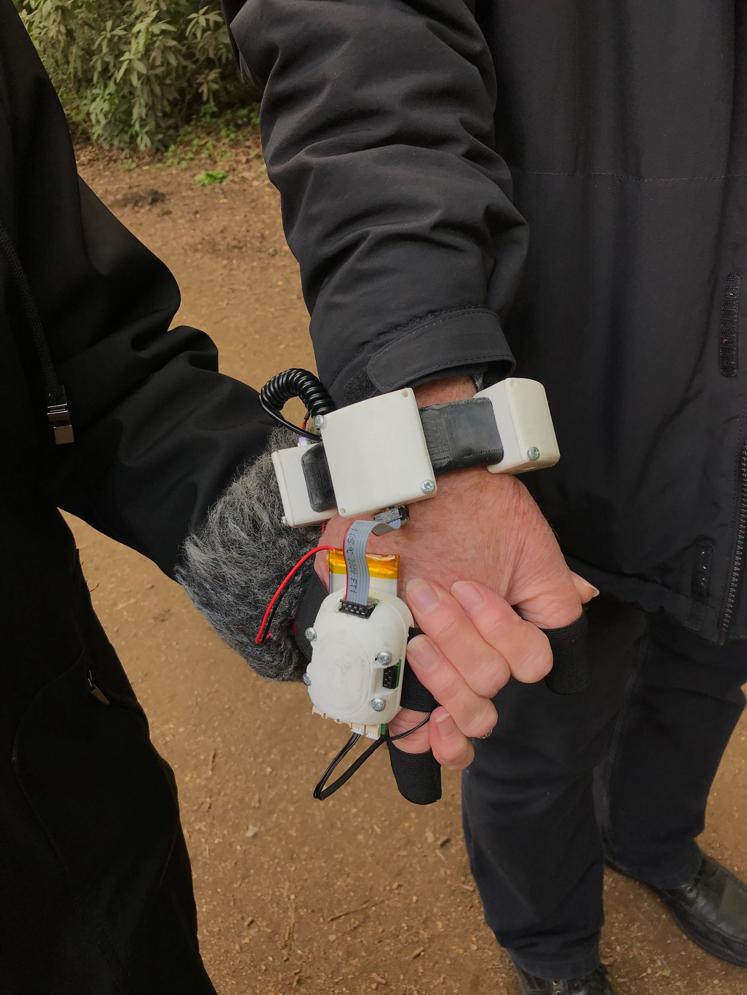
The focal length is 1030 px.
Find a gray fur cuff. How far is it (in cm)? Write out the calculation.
Pixel: (250, 566)
Endpoints: (262, 676), (272, 433)
Span in the image = sqrt((272 - 262)**2 + (676 - 433)**2) = 243 px
Real span ~ 13.6 cm
Depth = focal length * real span / span in the image = 1030 * 13.6 / 243 = 57.6 cm
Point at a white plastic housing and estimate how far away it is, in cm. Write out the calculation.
Pixel: (358, 660)
Endpoints: (344, 721), (377, 591)
Span in the image = sqrt((377 - 344)**2 + (721 - 591)**2) = 134 px
Real span ~ 6.6 cm
Depth = focal length * real span / span in the image = 1030 * 6.6 / 134 = 50.7 cm
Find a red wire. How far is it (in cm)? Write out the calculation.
Pixel: (282, 587)
Endpoints: (254, 641), (315, 546)
Span in the image = sqrt((315 - 254)**2 + (641 - 546)**2) = 113 px
Real span ~ 6.3 cm
Depth = focal length * real span / span in the image = 1030 * 6.3 / 113 = 57.4 cm
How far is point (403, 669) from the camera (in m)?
0.522
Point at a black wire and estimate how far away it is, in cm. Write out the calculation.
Pixel: (358, 762)
Endpoints: (314, 790), (429, 714)
Span in the image = sqrt((429 - 314)**2 + (790 - 714)**2) = 138 px
Real span ~ 7.6 cm
Depth = focal length * real span / span in the image = 1030 * 7.6 / 138 = 56.7 cm
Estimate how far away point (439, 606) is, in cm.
50.1
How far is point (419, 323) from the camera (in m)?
0.512
